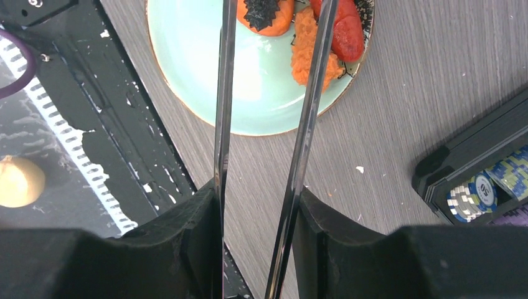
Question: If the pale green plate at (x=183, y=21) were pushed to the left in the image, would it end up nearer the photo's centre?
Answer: No.

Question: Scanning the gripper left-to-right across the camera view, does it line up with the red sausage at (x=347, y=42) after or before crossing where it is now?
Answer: After.

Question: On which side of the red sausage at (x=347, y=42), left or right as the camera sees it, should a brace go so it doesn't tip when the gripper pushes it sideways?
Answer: Right.

